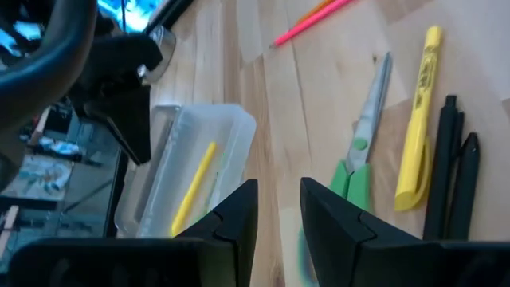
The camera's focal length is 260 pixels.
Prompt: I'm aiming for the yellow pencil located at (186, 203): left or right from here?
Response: Left.

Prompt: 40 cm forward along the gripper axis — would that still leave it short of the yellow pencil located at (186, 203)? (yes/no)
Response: No.

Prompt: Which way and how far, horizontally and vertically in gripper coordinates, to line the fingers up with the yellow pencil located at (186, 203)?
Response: Left: 101 mm, then down: 127 mm.

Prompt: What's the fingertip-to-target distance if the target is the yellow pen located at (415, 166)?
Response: 112 mm.

